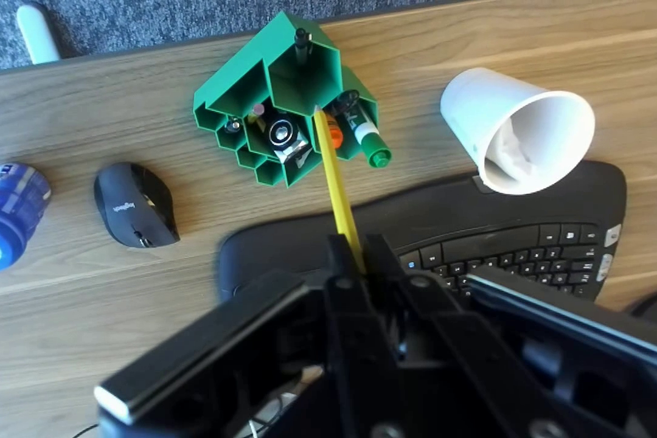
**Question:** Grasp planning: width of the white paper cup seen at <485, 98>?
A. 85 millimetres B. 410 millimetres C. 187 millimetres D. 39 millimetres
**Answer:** A. 85 millimetres

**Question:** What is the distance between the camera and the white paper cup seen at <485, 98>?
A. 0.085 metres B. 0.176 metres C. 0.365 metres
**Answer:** C. 0.365 metres

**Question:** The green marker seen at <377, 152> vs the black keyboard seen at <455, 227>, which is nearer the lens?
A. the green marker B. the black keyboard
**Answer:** A. the green marker

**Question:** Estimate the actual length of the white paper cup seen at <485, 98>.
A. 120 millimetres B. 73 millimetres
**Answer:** A. 120 millimetres

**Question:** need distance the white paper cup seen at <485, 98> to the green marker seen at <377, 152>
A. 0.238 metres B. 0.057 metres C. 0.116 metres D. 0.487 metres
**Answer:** C. 0.116 metres

